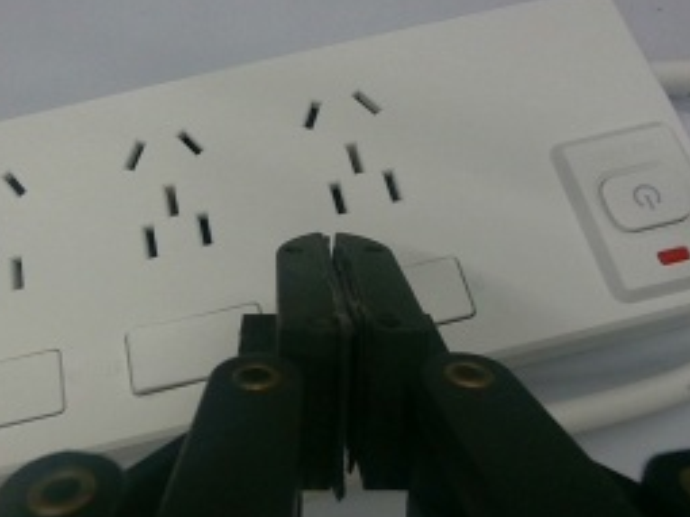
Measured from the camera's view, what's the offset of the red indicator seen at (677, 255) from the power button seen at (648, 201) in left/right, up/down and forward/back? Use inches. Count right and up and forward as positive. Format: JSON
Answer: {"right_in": 0.1, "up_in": -0.5, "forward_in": -0.2}
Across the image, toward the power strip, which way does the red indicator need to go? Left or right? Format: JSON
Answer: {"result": "left"}
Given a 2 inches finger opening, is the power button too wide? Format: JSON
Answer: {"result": false}
